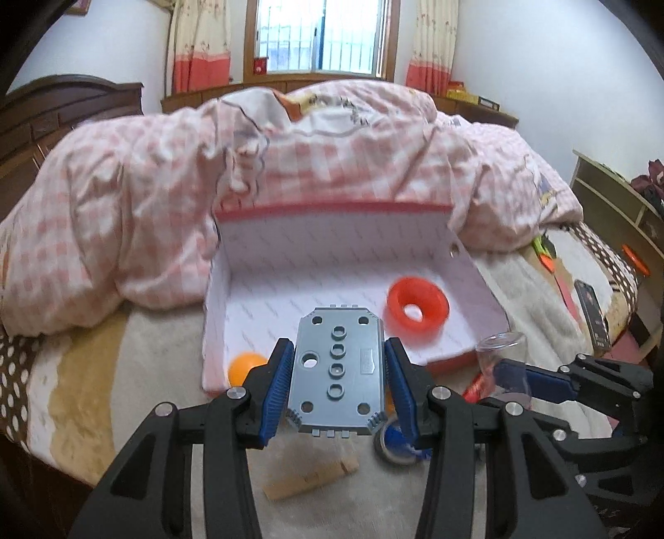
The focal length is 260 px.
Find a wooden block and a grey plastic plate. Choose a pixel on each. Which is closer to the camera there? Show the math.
Wooden block: pixel (294, 485), depth ≈ 14.1 cm
Grey plastic plate: pixel (337, 380), depth ≈ 10.1 cm
Compare the depths: 10.1 < 14.1
Closer to the camera: grey plastic plate
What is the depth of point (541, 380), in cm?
10.2
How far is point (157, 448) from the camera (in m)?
0.045
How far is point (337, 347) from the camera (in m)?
0.114
